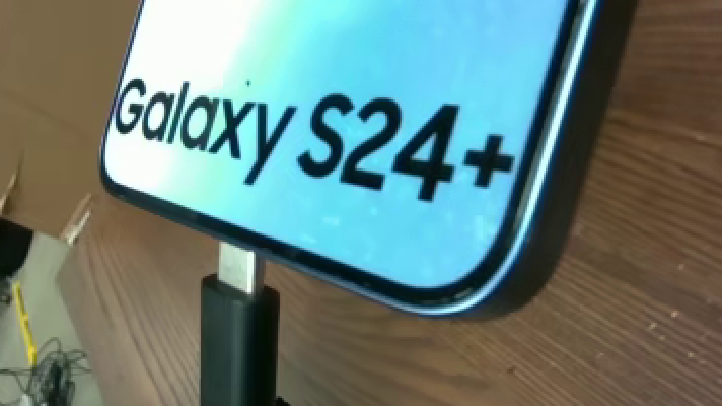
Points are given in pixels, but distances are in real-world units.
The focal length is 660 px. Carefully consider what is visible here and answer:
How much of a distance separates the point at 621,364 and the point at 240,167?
30.0cm

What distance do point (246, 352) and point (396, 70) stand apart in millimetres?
41

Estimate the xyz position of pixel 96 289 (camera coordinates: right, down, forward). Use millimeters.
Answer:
(-320, 104, 756)

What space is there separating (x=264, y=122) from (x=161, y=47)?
29 millimetres

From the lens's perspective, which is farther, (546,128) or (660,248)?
(660,248)

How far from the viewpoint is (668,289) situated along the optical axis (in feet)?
1.092

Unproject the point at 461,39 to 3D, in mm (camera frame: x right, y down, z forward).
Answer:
(9, -15, 63)

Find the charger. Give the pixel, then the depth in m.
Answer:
(238, 346), 0.083 m

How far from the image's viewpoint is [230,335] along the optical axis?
0.275ft

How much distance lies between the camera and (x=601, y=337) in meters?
0.343

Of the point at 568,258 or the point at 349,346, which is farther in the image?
the point at 349,346

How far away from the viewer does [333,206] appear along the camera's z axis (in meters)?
0.068

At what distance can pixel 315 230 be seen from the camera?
0.069m

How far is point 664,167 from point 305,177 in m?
0.326

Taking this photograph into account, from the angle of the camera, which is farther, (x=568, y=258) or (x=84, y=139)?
(x=84, y=139)

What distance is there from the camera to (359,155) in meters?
0.067

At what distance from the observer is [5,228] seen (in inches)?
128.75

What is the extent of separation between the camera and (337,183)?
0.068 metres
